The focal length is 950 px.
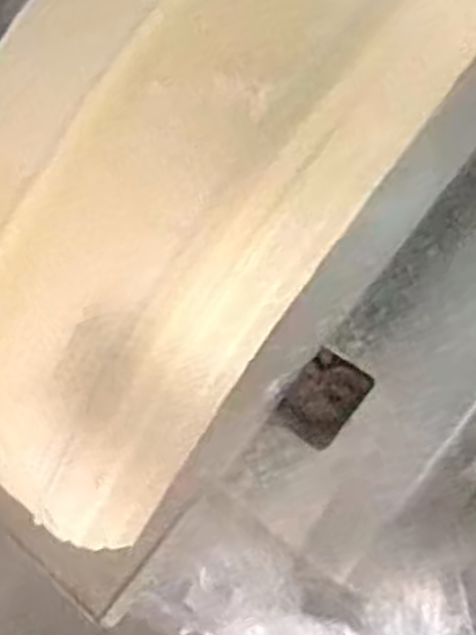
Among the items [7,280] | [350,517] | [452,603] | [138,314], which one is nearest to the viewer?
[138,314]

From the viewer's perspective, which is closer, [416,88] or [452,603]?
[416,88]

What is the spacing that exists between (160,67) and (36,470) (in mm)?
192

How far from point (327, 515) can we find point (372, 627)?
160mm

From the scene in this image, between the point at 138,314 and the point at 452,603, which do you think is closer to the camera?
the point at 138,314

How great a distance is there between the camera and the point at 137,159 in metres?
0.43

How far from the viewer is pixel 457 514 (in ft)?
1.98

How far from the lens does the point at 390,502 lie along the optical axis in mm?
501

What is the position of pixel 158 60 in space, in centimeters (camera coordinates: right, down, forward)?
(-3.7, -11.7, 44.8)

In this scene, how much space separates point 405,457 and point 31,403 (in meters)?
0.20

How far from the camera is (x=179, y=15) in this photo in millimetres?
451

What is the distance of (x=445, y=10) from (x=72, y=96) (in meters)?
0.17

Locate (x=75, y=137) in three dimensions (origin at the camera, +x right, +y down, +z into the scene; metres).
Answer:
(-0.077, -0.084, 0.453)

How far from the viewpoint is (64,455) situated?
0.41 m

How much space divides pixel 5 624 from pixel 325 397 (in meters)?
0.28

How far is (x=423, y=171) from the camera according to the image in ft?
1.66

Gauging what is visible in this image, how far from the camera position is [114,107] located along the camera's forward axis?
1.475ft

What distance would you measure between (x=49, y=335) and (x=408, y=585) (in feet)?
1.14

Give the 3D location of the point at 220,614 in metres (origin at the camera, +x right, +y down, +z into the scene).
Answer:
(-0.010, 0.171, 0.534)

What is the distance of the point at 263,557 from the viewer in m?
0.52

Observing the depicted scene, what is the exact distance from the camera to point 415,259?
0.54 metres

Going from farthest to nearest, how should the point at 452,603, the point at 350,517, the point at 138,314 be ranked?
the point at 452,603 → the point at 350,517 → the point at 138,314

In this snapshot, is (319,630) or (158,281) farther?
(319,630)
